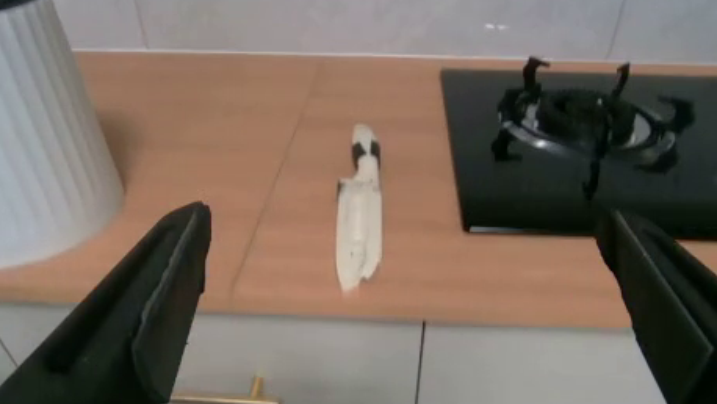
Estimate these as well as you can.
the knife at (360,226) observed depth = 0.463 metres.
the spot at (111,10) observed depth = 0.899 metres.
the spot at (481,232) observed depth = 0.471 metres.
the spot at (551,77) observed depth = 0.792 metres.
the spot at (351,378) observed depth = 0.488 metres.
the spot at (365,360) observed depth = 0.468 metres.
